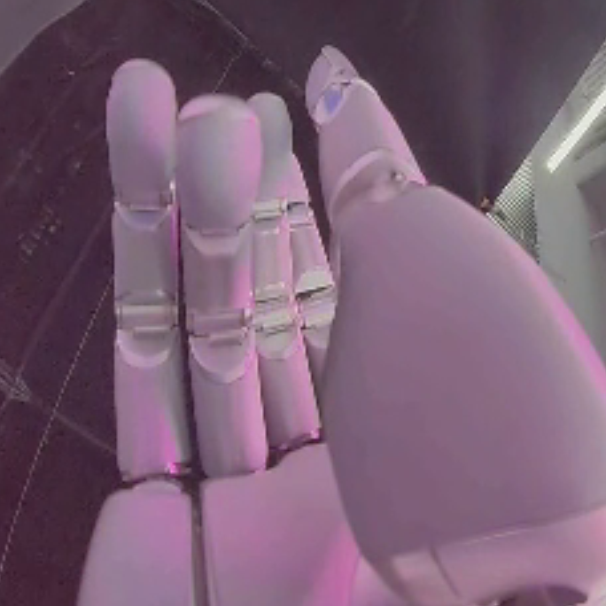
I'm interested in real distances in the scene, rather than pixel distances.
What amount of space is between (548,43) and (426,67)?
0.467 meters

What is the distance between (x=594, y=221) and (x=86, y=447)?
3291mm

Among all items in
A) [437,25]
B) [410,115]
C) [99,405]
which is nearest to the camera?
[99,405]

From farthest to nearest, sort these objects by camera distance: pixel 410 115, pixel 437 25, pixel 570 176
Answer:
1. pixel 570 176
2. pixel 410 115
3. pixel 437 25

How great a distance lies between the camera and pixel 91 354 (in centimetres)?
72.1

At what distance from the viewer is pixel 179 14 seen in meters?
0.931

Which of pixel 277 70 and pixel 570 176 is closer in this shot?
pixel 277 70

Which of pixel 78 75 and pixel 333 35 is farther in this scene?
pixel 333 35

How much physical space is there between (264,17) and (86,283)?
0.771 metres

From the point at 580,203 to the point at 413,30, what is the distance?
8.017ft

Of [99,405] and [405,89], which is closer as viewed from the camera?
[99,405]

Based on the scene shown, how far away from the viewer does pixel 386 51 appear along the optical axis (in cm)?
99.4

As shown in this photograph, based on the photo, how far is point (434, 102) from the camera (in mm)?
1093

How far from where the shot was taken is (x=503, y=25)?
0.882 m

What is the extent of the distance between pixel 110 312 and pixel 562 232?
261.0 cm

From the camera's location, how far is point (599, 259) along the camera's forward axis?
86.33 inches

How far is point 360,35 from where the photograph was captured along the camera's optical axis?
968mm

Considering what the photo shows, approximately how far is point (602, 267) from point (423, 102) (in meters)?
2.217

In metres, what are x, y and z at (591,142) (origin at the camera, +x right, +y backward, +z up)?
(2.447, -2.257, 1.046)

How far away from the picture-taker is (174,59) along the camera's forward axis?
90.8cm

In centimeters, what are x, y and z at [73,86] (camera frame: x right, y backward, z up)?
(-61.3, -76.9, 40.1)

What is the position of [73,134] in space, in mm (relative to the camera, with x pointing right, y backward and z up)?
(-576, -759, 294)

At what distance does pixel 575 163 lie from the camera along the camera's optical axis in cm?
236.4
